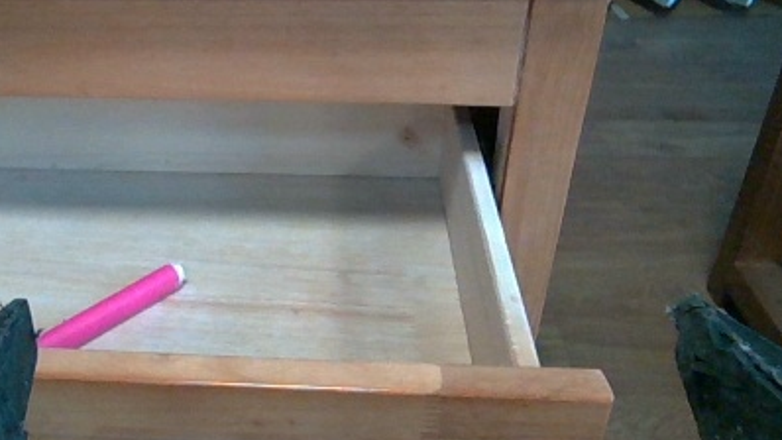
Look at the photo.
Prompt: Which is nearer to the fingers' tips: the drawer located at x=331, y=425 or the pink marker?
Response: drawer

